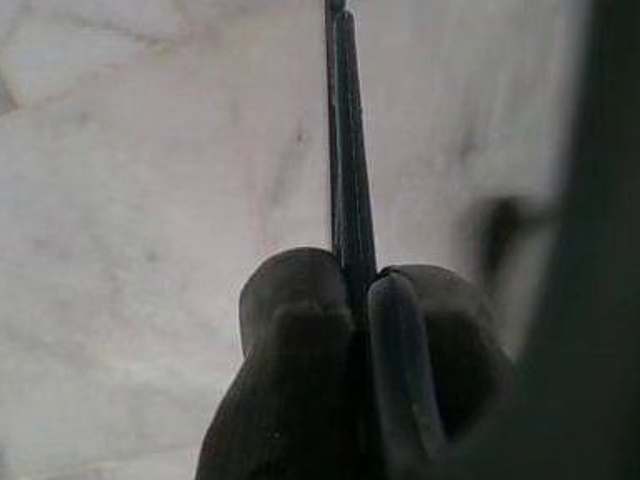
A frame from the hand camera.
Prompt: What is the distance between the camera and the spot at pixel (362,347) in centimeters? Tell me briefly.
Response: About 8.1 cm from the camera.

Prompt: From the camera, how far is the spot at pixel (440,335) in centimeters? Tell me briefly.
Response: 8.5 cm or so.

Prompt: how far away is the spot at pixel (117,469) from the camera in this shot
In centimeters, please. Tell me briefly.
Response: Around 73.0 cm.

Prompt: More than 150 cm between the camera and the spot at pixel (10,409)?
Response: No

